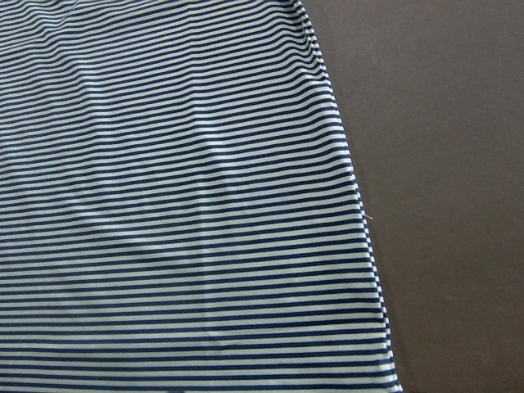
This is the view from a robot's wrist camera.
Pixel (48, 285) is 0.0 cm above the table.
